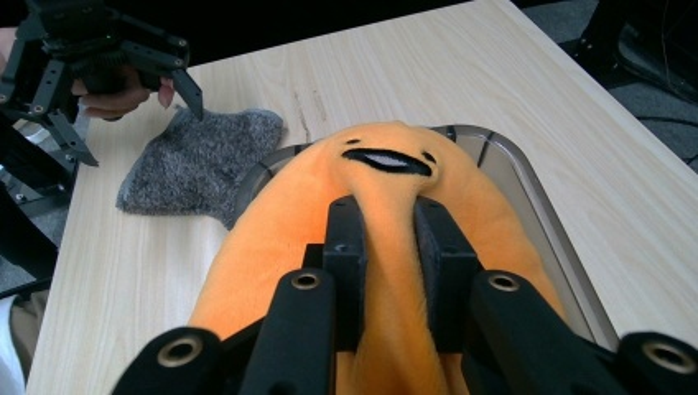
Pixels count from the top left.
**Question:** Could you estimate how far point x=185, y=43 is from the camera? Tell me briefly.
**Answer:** Its depth is about 31.6 cm.

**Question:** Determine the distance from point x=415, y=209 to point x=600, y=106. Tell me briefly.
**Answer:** ~40.1 cm

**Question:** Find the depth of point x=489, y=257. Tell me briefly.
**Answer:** It's roughly 10.7 cm from the lens.

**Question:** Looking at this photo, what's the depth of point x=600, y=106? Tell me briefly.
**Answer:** The depth is 39.2 cm.

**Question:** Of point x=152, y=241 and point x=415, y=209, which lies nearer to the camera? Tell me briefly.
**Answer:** Point x=415, y=209 is nearer.

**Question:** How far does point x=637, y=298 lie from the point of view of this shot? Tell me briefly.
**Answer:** Roughly 27.3 cm from the viewpoint.

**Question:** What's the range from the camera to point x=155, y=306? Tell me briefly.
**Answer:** Maybe 30.6 cm.

